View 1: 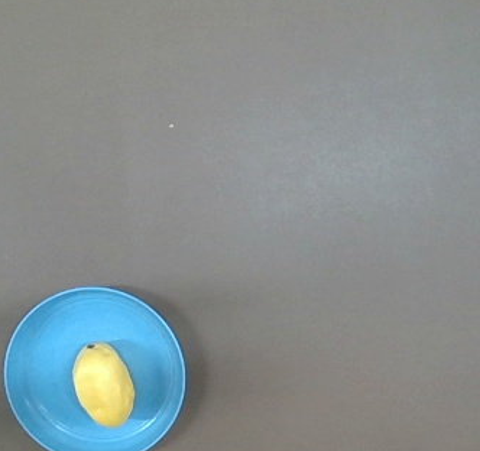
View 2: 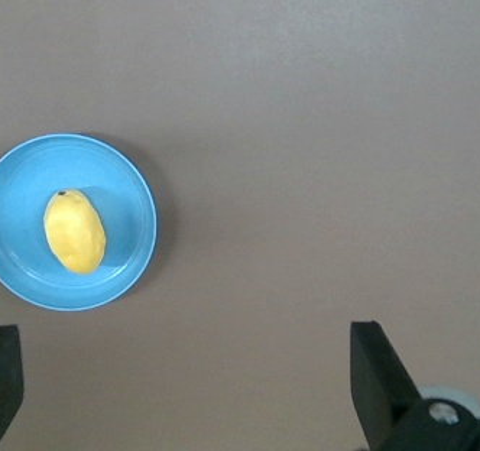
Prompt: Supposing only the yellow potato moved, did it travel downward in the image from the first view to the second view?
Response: no

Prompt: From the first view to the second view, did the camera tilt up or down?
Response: down

